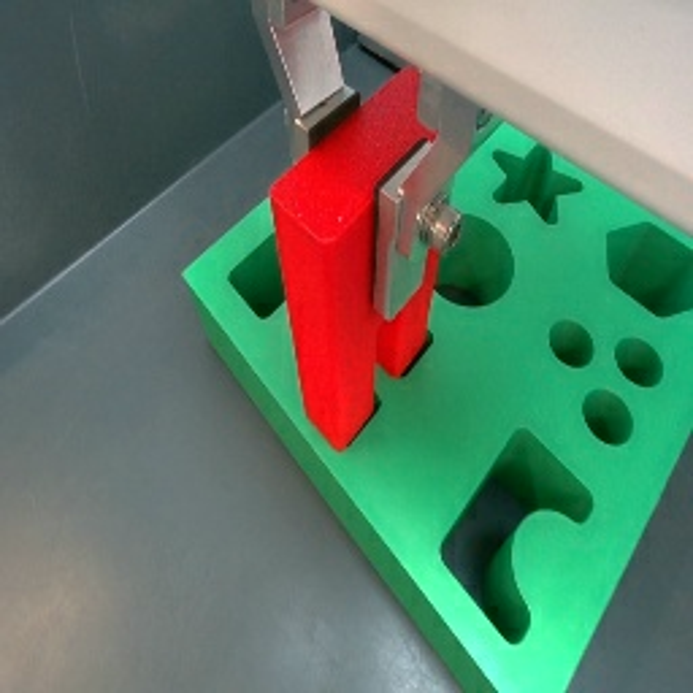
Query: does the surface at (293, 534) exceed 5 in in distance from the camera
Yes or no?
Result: Yes.
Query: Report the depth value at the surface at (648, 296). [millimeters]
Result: 266 mm.
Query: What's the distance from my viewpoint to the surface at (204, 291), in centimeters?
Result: 23.4 cm.
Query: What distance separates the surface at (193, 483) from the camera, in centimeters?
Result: 24.0 cm.
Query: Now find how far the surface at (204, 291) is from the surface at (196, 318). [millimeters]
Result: 60 mm.
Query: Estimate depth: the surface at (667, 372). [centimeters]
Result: 20.3 cm.
